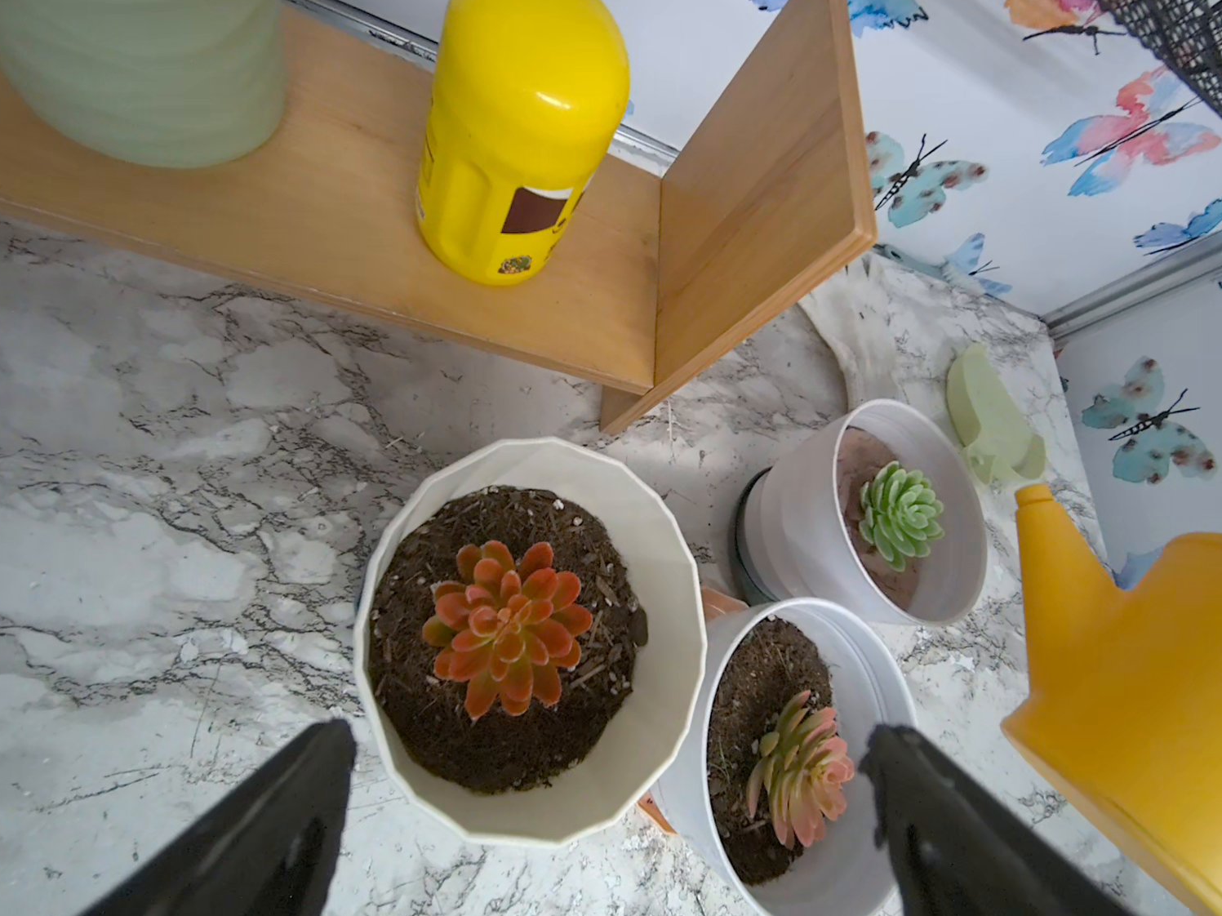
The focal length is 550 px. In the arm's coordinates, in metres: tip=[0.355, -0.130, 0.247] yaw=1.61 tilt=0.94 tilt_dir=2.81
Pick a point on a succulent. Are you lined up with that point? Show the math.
Succulent: pixel (506, 623)
Going straight down, the gripper lands at: (440, 710)
Error right in the image ≈ 0.016 m
Error up in the image ≈ 0.030 m
Image right, in the arm's axes = (cos(yaw), sin(yaw)) = (cos(1.61), sin(1.61)) = (-0.039, 0.999)
Image up, in the arm's axes = (-sin(yaw), cos(yaw)) = (-0.999, -0.039)
Move = error right × image right + error up × image up = 0.016 × (-0.039, 0.999) + 0.030 × (-0.999, -0.039) = (-0.031, 0.015) m
Target = tip + move = (0.355, -0.130) + (-0.031, 0.015) = (0.324, -0.115) m
Distance to move = √((-0.031)² + 0.015²) = 0.034 m
Lined up (within 0.02 m)? 0.034 ≥ 0.02, so no
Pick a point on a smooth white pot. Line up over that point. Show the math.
Smooth white pot: pixel (544, 816)
Going straight down, the gripper lands at: (440, 710)
Error right in the image ≈ 0.037 m
Error up in the image ≈ -0.033 m
Image right, in the arm's axes = (cos(yaw), sin(yaw)) = (cos(1.61), sin(1.61)) = (-0.039, 0.999)
Image up, in the arm's axes = (-sin(yaw), cos(yaw)) = (-0.999, -0.039)
Move = error right × image right + error up × image up = 0.037 × (-0.039, 0.999) + (-0.033) × (-0.999, -0.039) = (0.032, 0.038) m
Target = tip + move = (0.355, -0.130) + (0.032, 0.038) = (0.387, -0.092) m
Distance to move = √(0.032² + 0.038²) = 0.050 m
Already lined up (within 0.02 m)? 0.050 ≥ 0.02, so no
